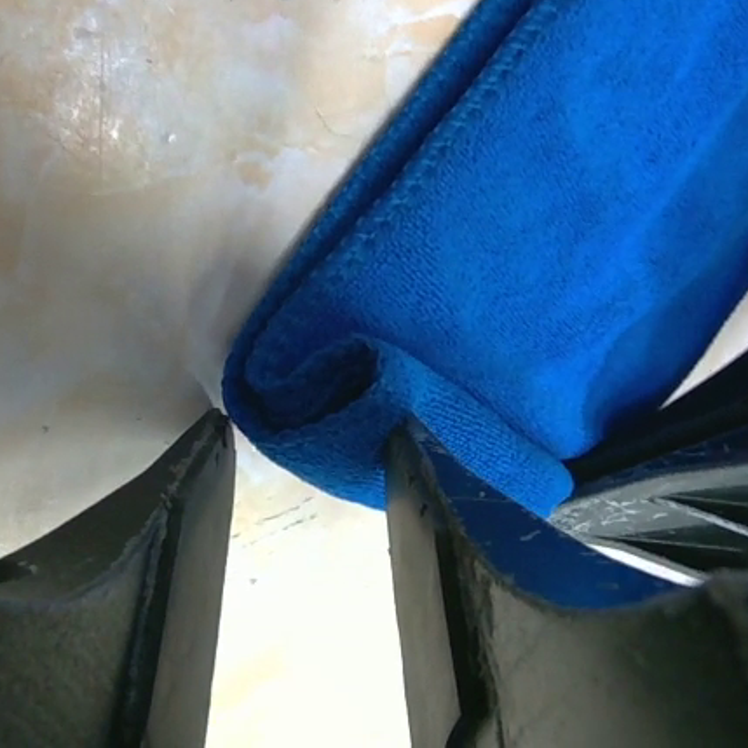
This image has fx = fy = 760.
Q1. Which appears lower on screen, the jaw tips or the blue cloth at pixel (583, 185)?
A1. The jaw tips.

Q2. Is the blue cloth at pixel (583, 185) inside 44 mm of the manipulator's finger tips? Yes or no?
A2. No.

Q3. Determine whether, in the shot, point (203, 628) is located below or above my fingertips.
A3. Below.

